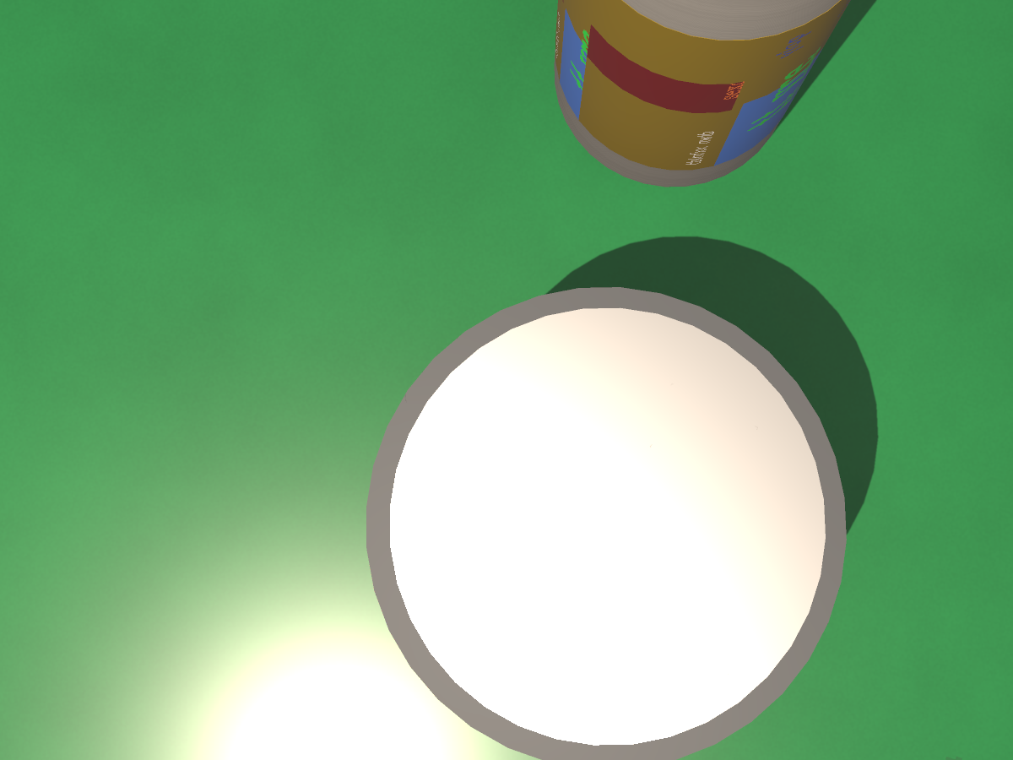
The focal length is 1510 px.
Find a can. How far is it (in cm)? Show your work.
Position in the image: (606, 527)
Endpoints: (366, 523), (845, 523)
Apparent span = 845 - 366 = 479 px
Physical span ≈ 7.3 cm
Distance from the camera = focal length · physical span / apparent span = 1510 · 7.3 / 479 = 23.0 cm
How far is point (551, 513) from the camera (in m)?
0.229
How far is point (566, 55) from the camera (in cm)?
31.2
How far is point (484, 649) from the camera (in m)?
0.226
